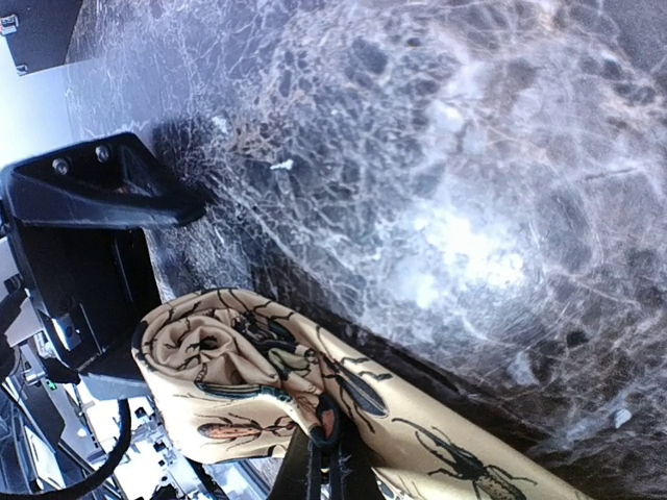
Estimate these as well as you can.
how far away is the surface at (372, 52) from the camera in this shot -> 0.051 metres
Which of these is closer to the viewer: the surface at (118, 93) or the surface at (328, 355)? -> the surface at (328, 355)
Report the depth value at the surface at (345, 281). -> 0.077 metres
Give the range difference of the surface at (31, 166) relative to the surface at (570, 61). -> 0.068 metres
Can you estimate how far the surface at (31, 166) is from the surface at (372, 52)? -> 0.125 metres
Estimate depth: the surface at (357, 465). -> 0.068 metres
